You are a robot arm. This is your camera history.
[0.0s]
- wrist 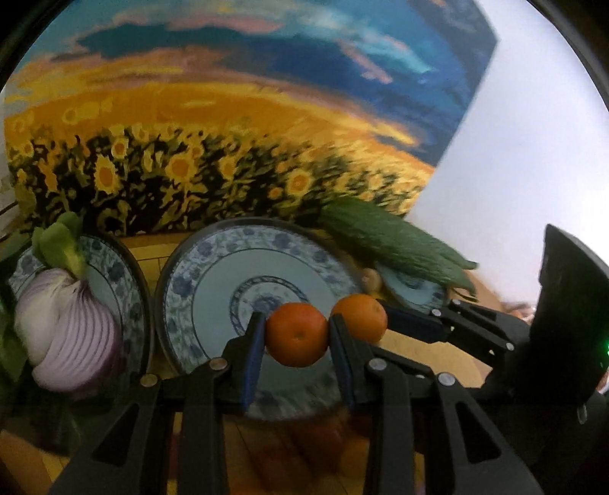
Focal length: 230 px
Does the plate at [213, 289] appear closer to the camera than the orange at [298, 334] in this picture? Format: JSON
{"value": false}
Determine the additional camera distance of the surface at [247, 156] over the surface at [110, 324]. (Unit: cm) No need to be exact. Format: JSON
{"value_cm": 9}
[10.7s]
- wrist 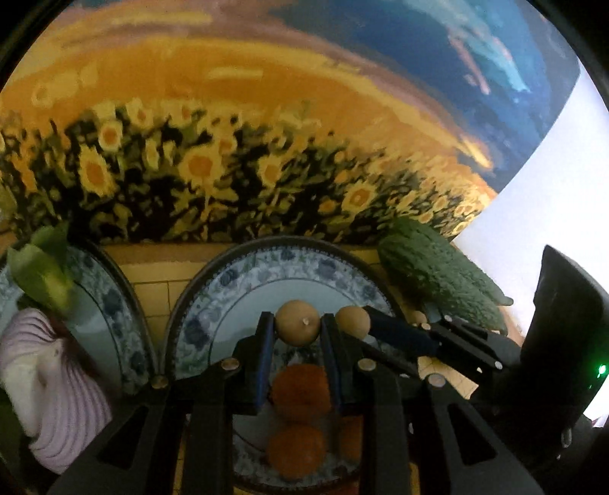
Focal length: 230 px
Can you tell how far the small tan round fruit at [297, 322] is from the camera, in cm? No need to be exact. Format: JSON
{"value_cm": 11}
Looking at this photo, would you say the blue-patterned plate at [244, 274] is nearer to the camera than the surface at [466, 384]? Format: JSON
{"value": true}
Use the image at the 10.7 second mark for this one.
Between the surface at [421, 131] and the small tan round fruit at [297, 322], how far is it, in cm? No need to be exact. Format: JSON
{"value_cm": 14}
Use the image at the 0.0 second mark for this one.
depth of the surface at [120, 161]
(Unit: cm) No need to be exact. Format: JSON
{"value_cm": 12}
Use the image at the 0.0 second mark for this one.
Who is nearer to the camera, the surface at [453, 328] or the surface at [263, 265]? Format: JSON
{"value": "surface at [453, 328]"}
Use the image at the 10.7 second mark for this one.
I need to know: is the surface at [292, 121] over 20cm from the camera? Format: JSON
{"value": false}
